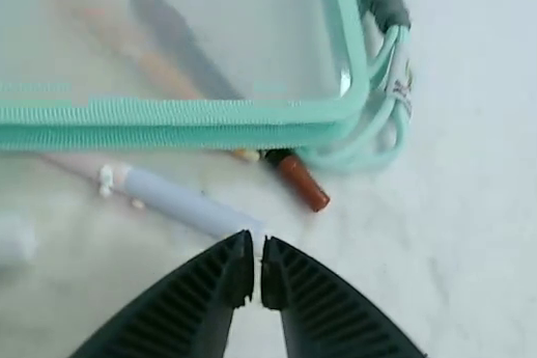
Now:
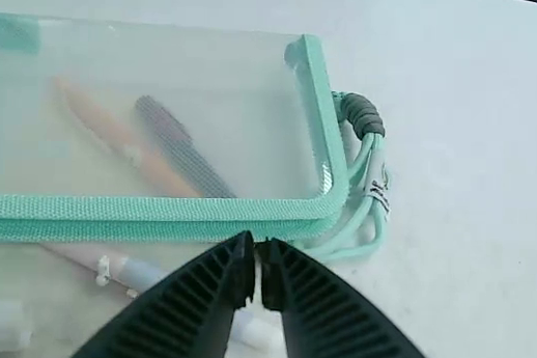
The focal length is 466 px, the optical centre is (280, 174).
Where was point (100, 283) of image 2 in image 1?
[103, 195]
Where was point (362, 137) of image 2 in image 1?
[385, 30]
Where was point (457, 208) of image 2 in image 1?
[486, 109]
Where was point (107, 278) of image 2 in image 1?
[110, 189]
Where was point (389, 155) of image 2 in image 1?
[413, 48]
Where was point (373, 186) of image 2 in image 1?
[396, 86]
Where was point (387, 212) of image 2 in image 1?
[409, 115]
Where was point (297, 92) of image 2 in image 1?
out of view
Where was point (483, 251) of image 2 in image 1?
[511, 156]
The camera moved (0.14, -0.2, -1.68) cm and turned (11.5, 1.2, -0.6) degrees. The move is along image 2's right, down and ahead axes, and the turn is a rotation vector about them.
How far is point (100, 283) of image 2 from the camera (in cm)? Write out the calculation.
Same point in image 1: (103, 195)
Lens distortion: small
Without the rotation = (103, 195) rotated by (-11.5, -1.2, 0.6) degrees = (86, 289)
Shift in x = 86 − 100 = -14 px
Pixels from centre = 86 − 280 = -194 px
Depth = (focal length × move right − pixels from centre × move ahead) ÷ shift = (466 × 0.14 − (-194) × (-1.68)) ÷ (-14) = (65.24 − 325.92) ÷ (-14) = -260.68 ÷ (-14) = 18.6 cm
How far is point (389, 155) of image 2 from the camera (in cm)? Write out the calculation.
Same point in image 1: (413, 48)
Lens distortion: small
Without the rotation = (413, 48) rotated by (-11.5, -1.2, 0.6) degrees = (399, 146)
Shift in x = 399 − 389 = 10 px
Pixels from centre = 399 − 280 = 119 px
Depth = (focal length × move right − pixels from centre × move ahead) ÷ shift = (466 × 0.14 − 119 × (-1.68)) ÷ 10 = (65.24 − (-199.92)) ÷ 10 = 265.16 ÷ 10 = 26.5 cm
